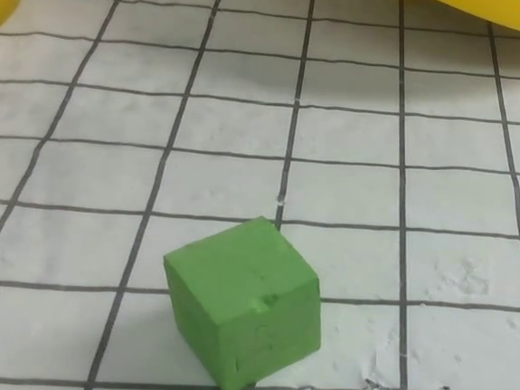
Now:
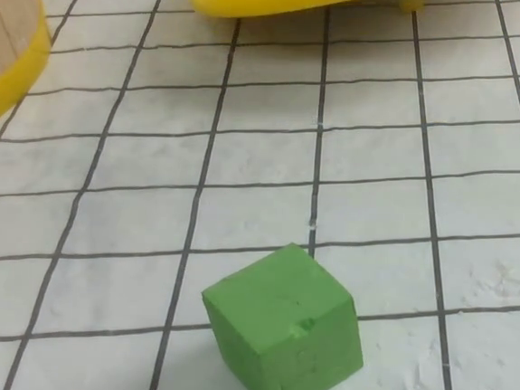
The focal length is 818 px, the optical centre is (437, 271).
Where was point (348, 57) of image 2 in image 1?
[331, 36]
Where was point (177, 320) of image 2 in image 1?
[132, 282]
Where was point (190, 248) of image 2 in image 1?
[152, 210]
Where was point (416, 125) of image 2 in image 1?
[394, 113]
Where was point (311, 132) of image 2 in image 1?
[287, 107]
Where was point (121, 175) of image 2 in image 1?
[87, 127]
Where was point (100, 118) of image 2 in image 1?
[71, 68]
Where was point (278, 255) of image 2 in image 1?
[246, 227]
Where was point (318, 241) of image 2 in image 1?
[285, 217]
